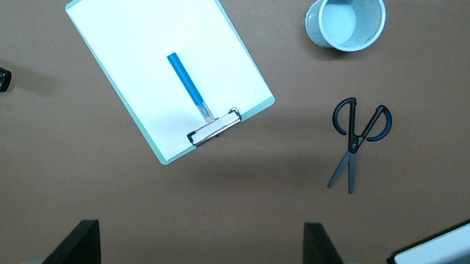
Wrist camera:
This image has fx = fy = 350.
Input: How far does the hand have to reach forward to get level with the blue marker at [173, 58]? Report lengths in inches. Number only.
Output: 15.9
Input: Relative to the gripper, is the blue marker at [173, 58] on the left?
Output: Yes
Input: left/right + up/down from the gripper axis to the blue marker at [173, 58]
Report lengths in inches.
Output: left: 2.8, up: 3.5
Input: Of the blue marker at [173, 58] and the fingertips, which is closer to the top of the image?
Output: The blue marker at [173, 58]
